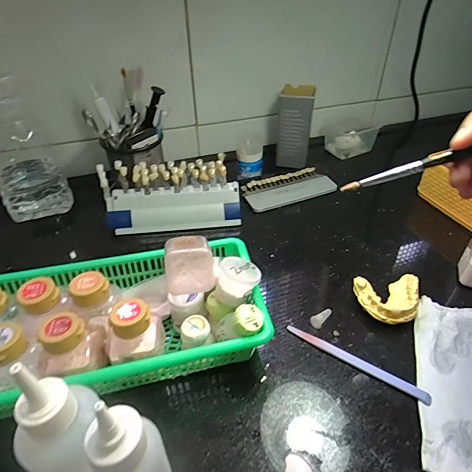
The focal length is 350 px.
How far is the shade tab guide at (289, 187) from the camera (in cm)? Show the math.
Opposite edges: (244, 199), (328, 177)
Real span ~ 13.8 cm
Span in pixels = sqrt((328 - 244)**2 + (199 - 177)**2) = 87 px
Distance from the camera = focal length * real span / span in pixels = 350 * 13.8 / 87 = 55.5 cm
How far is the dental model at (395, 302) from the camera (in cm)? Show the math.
Opposite edges: (352, 291), (419, 291)
Real span ~ 7.1 cm
Span in pixels = 419 - 352 = 67 px
Distance from the camera = focal length * real span / span in pixels = 350 * 7.1 / 67 = 37.1 cm
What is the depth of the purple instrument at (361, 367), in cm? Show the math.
Opposite edges: (287, 326), (432, 401)
Real span ~ 15.5 cm
Span in pixels = sqrt((432 - 287)**2 + (401 - 326)**2) = 163 px
Distance from the camera = focal length * real span / span in pixels = 350 * 15.5 / 163 = 33.3 cm
